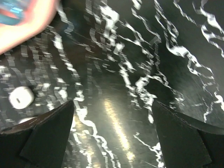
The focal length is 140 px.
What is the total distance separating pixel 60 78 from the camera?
0.30 metres

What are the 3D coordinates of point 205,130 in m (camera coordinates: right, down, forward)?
(0.046, 0.022, 0.067)

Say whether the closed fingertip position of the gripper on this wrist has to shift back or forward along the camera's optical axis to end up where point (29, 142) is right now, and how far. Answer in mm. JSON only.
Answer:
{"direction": "back", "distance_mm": 77}

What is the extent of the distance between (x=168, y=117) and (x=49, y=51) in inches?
11.40

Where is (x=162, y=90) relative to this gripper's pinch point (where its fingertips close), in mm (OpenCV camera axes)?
(88, -11, 91)

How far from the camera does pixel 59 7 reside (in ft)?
0.94

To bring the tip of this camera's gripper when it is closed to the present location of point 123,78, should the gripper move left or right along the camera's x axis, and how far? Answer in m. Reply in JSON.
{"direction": "right", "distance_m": 0.021}

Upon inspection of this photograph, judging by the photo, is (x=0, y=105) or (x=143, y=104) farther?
(x=0, y=105)

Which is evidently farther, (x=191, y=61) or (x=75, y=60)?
(x=75, y=60)

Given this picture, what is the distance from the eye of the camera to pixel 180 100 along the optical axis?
0.765 feet

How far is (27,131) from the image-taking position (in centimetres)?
7.1

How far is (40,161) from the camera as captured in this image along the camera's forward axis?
8.2 centimetres

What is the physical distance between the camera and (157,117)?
12.9 cm

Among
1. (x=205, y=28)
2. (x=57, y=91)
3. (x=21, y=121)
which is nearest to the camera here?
(x=205, y=28)

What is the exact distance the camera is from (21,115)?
0.35 meters

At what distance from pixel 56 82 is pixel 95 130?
0.14 meters

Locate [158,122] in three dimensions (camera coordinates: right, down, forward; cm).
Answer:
(4.2, 3.4, 12.7)

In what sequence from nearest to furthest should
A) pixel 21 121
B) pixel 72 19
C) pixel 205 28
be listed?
pixel 205 28, pixel 72 19, pixel 21 121

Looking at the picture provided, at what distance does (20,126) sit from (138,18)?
236 mm

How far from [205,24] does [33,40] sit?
1.132ft

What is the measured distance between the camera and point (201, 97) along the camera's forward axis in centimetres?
22.3

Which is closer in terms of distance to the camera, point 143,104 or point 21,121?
point 143,104

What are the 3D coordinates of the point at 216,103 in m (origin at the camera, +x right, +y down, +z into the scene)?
(0.165, 0.029, 0.217)

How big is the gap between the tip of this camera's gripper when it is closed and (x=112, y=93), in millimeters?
119

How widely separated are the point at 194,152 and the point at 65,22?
1.008ft

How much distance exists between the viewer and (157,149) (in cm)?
25.3

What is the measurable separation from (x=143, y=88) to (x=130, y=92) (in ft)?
0.08
